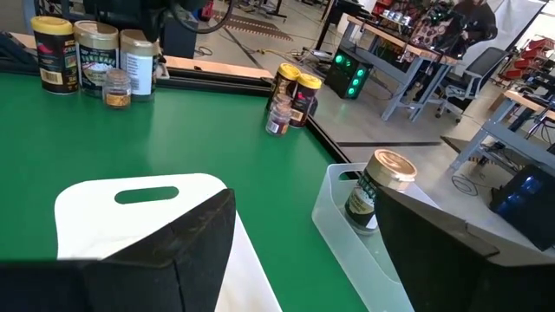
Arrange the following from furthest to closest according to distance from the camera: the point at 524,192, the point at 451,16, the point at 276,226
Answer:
the point at 451,16
the point at 524,192
the point at 276,226

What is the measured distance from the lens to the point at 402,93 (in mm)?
3122

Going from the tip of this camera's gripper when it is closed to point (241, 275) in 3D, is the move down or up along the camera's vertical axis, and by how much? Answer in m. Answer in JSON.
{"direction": "down", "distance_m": 0.086}

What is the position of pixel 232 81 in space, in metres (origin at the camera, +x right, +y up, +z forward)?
(-0.103, 0.177, 0.684)

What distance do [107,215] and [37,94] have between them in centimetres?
31.7

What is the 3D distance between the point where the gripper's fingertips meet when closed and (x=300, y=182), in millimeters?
353

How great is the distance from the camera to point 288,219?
15.16 inches

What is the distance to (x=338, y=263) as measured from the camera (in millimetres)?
351

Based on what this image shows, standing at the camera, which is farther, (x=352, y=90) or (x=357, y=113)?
(x=352, y=90)

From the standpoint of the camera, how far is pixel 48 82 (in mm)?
440

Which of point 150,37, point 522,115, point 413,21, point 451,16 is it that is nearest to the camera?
point 150,37

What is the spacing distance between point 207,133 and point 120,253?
0.443m

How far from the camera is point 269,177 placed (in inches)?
17.57

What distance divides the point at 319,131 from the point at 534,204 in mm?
2479

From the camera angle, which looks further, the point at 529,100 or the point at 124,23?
the point at 529,100

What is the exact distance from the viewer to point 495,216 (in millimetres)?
2258

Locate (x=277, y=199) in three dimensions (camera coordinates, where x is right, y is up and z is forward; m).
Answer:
(0.004, -0.065, 0.411)

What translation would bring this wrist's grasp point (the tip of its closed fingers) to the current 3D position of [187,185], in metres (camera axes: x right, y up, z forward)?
(-0.097, -0.012, 0.171)

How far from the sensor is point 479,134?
8.129ft

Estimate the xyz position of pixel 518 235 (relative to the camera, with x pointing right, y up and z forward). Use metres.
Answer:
(1.844, -0.610, 2.121)

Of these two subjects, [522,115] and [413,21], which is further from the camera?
[413,21]

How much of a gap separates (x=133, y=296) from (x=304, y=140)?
1.776 feet

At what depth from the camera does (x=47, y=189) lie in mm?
310

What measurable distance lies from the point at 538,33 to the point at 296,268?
561.8 centimetres

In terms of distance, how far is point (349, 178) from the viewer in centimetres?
45.5

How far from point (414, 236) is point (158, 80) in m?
0.582

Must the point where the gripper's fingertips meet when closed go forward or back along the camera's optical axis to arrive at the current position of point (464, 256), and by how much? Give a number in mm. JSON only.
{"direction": "back", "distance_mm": 47}
